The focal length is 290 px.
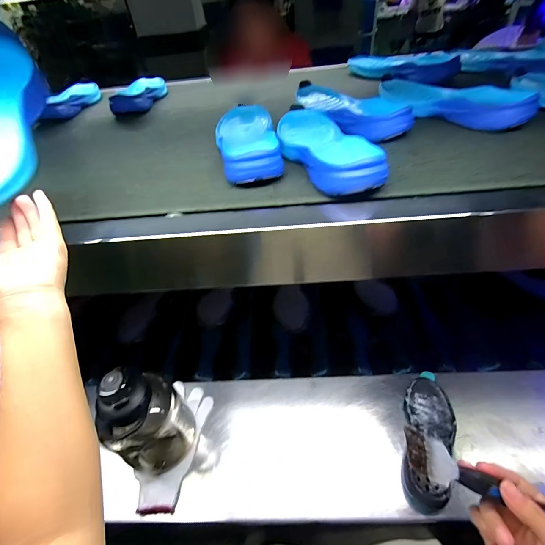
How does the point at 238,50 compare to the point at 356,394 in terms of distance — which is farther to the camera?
the point at 238,50

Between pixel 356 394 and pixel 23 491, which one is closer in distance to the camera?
pixel 23 491

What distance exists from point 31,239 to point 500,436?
0.79m

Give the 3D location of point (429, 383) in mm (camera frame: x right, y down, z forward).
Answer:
(314, 222, 587)

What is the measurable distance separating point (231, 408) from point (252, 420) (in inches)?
2.04

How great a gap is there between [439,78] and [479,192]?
1.565 ft

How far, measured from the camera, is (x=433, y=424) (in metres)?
0.54

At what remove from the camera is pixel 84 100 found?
2.627 feet

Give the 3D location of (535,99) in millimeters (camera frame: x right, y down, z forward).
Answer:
(391, -258, 436)

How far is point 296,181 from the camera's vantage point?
41.3 centimetres

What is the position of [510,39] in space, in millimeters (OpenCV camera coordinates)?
(935, -918, 1151)

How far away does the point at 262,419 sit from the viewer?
0.61 m

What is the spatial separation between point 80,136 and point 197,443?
69.6cm

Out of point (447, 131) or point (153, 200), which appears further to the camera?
point (447, 131)

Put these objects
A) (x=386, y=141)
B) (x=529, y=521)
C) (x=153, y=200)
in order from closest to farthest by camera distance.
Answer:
(x=529, y=521)
(x=153, y=200)
(x=386, y=141)

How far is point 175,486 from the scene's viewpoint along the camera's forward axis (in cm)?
51.4

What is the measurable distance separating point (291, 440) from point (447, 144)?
0.61 meters

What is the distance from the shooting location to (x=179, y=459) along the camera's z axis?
54.2 cm

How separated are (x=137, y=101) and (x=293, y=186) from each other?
0.57 meters

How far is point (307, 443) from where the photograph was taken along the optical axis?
1.910 feet

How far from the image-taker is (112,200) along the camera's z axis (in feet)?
1.40

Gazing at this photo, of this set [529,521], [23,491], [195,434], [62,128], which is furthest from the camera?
[62,128]

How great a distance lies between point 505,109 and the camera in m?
0.45
